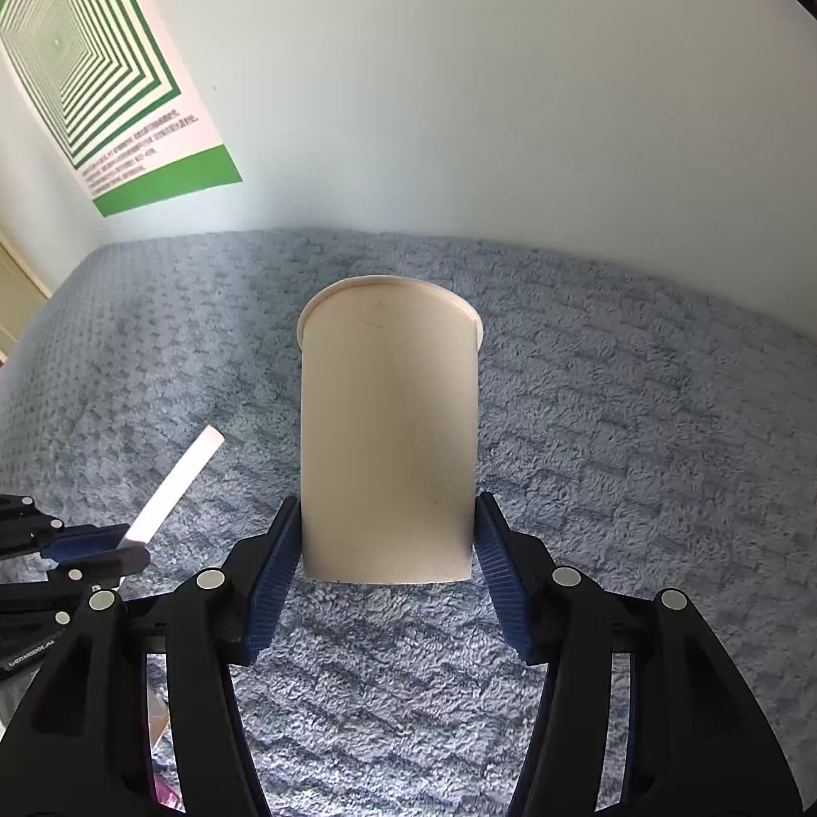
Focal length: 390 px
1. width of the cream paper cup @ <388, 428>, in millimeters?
about 54 millimeters
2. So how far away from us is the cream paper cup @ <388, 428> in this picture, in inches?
about 4.1 inches
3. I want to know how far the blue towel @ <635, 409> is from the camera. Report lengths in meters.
about 0.181 meters
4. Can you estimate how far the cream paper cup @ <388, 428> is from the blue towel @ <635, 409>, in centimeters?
about 15.6 centimeters
